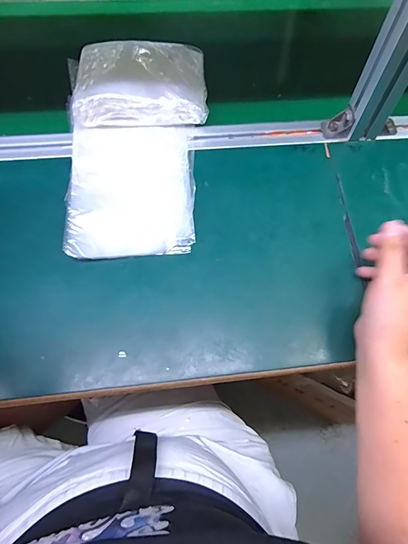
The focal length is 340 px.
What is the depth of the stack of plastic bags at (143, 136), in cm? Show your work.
Edges: (139, 41), (132, 257)
Real size ~ 27.7 cm
Size in pixels = sqrt((139 - 132)**2 + (257 - 41)**2) = 216 px
Depth = focal length * real size / size in pixels = 340 * 27.7 / 216 = 43.6 cm
